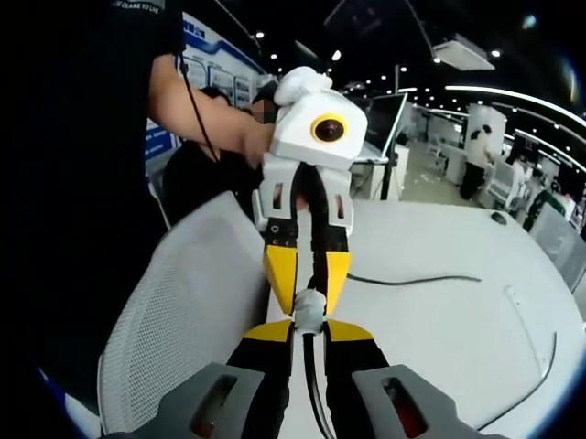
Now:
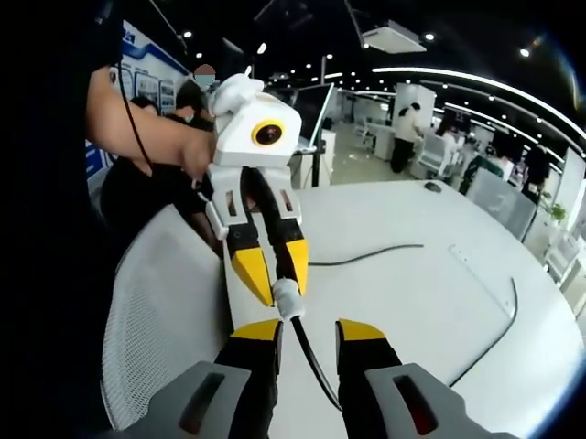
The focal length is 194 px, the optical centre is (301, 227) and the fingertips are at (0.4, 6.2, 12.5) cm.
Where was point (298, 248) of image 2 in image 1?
[339, 259]
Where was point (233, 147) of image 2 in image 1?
[291, 138]
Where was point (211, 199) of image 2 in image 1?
[258, 188]
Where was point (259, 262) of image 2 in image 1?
[290, 264]
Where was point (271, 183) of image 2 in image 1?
[327, 185]
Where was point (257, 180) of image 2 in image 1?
[313, 179]
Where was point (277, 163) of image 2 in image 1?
[337, 164]
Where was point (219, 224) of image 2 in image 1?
[259, 214]
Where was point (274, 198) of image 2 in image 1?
[326, 201]
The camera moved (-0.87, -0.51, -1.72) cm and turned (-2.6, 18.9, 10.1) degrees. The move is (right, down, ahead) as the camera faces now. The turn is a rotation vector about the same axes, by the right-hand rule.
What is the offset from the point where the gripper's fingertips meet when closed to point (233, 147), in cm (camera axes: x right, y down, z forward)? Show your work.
Same point in image 1: (291, 138)
Lens distortion: too large to triangulate
Depth ≈ 13.5 cm
Right of the camera ≈ -5.3 cm
Down from the camera ≈ -6.2 cm
From the fingertips = (right, down, depth) - fingertips = (-5.3, -6.2, 13.5) - (0.4, 6.2, 12.5) = (-5.7, -12.4, 1.0) cm
Between the fingers? no
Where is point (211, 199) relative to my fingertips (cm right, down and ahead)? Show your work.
Same point in image 1: (258, 188)
Lens distortion: too large to triangulate
Depth ≈ 14.2 cm
Right of the camera ≈ -7.2 cm
Down from the camera ≈ -2.2 cm
From the fingertips = (right, down, depth) - fingertips = (-7.2, -2.2, 14.2) - (0.4, 6.2, 12.5) = (-7.6, -8.4, 1.7) cm
Between the fingers? no
